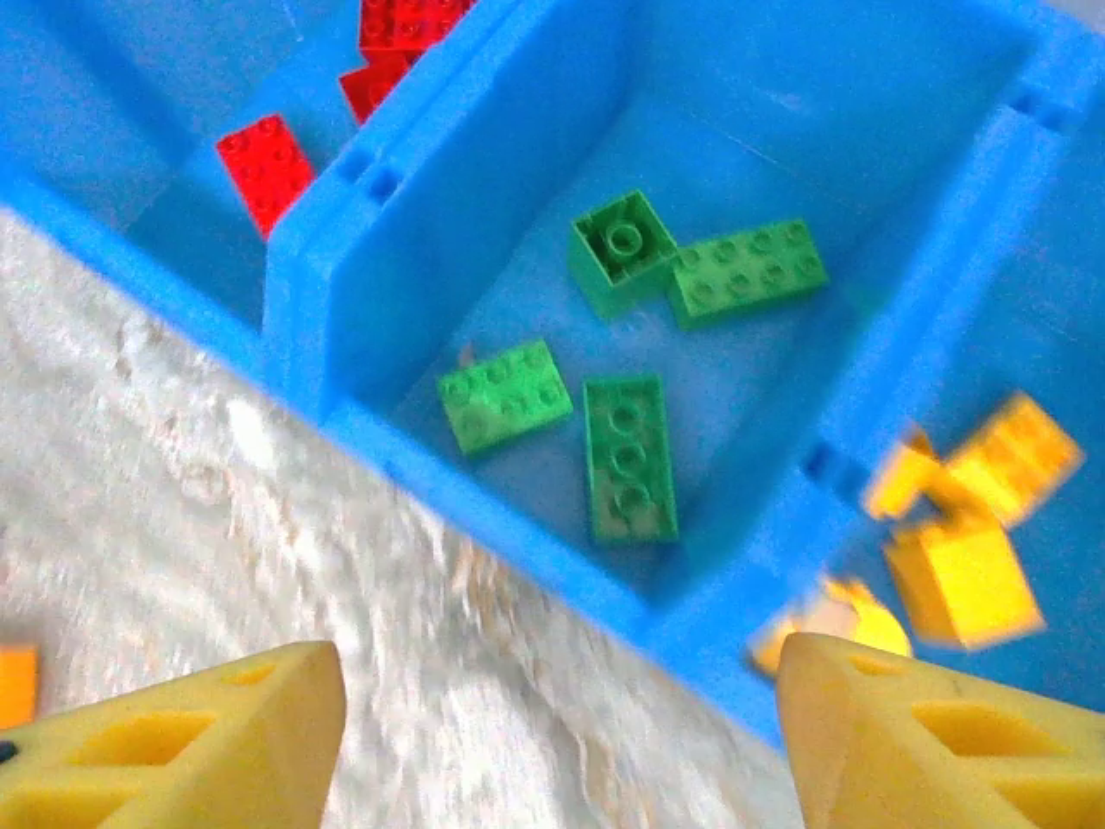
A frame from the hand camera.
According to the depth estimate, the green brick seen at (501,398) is 0.268 m from the camera.
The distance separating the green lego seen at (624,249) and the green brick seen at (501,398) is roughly 0.079 m.
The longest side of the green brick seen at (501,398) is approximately 0.047 m.
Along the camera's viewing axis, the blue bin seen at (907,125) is 0.258 m out.
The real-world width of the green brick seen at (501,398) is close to 0.032 m.
